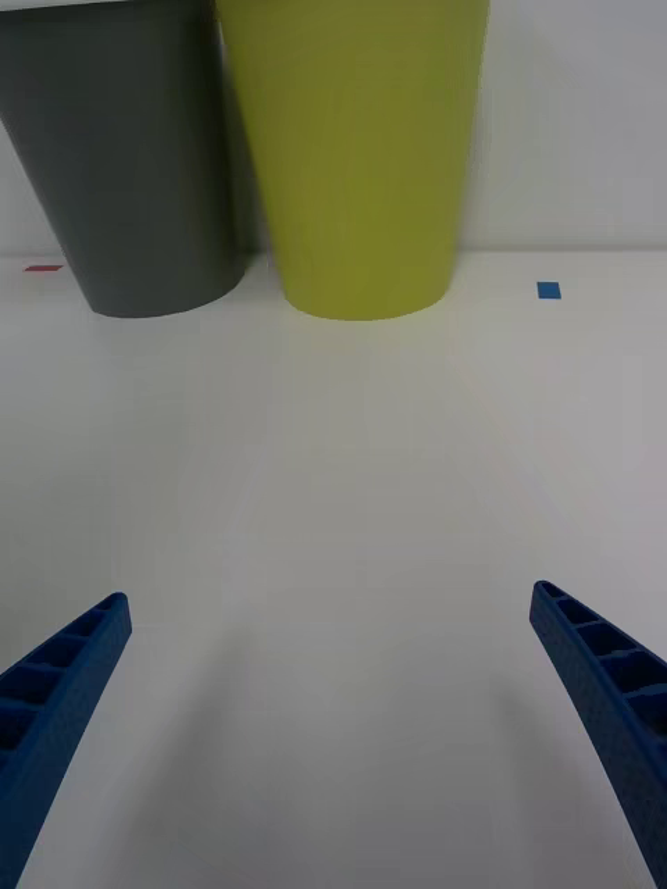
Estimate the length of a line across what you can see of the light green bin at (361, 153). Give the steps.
Actual size: about 16.5 cm
Opposite edges: (252, 160), (468, 160)
Apparent size = 468 - 252 = 216 px
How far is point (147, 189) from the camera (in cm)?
45.1
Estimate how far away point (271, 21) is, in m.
0.329
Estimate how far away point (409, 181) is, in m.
0.385
